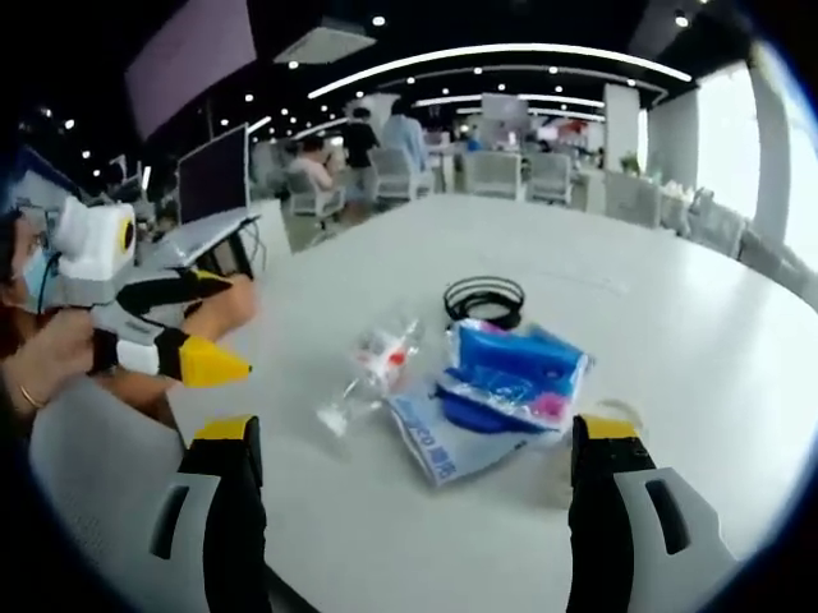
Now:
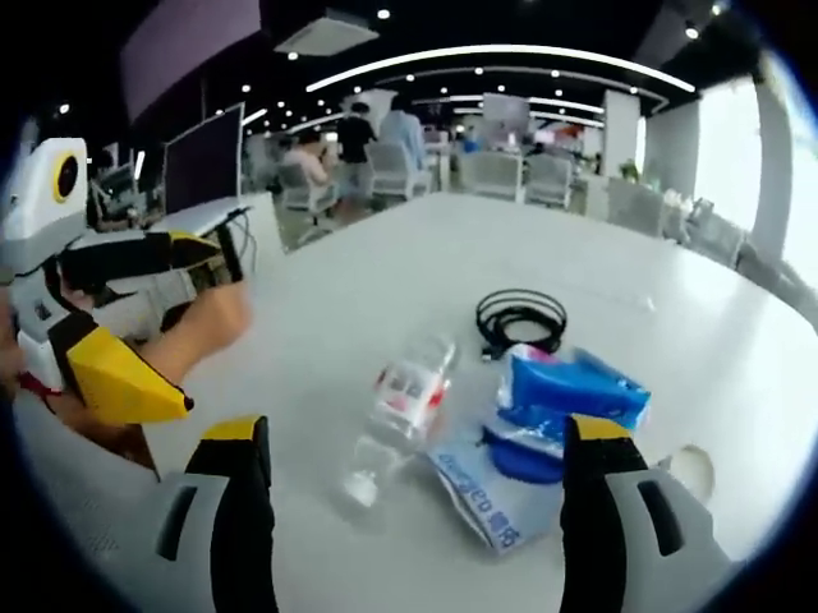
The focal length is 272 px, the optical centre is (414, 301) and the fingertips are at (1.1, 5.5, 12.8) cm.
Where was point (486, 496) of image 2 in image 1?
[430, 433]
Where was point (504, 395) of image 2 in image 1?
[453, 357]
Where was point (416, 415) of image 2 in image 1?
[380, 368]
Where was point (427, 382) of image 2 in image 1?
[389, 344]
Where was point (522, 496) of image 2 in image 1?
[463, 439]
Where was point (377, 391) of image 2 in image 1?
[351, 350]
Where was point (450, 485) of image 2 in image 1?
[401, 422]
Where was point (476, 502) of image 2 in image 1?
[420, 436]
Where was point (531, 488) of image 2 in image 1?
[473, 434]
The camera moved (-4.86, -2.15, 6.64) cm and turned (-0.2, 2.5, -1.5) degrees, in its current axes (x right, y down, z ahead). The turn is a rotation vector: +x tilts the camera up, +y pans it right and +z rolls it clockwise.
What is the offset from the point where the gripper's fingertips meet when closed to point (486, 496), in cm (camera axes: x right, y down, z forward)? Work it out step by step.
In image 1: (430, 433)
Lens distortion: too large to triangulate
Depth ≈ 14.8 cm
Right of the camera ≈ 5.0 cm
Down from the camera ≈ 13.5 cm
Offset = (right, down, depth) - fingertips = (5.0, 13.5, 14.8) - (1.1, 5.5, 12.8) = (3.9, 8.0, 2.0) cm
Would closing now pinch that exact spot? no
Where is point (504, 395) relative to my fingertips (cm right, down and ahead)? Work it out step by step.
In image 1: (453, 357)
Lens distortion: too large to triangulate
Depth ≈ 20.5 cm
Right of the camera ≈ 7.4 cm
Down from the camera ≈ 7.7 cm
Offset = (right, down, depth) - fingertips = (7.4, 7.7, 20.5) - (1.1, 5.5, 12.8) = (6.3, 2.2, 7.7) cm
Would closing now pinch that exact spot? no
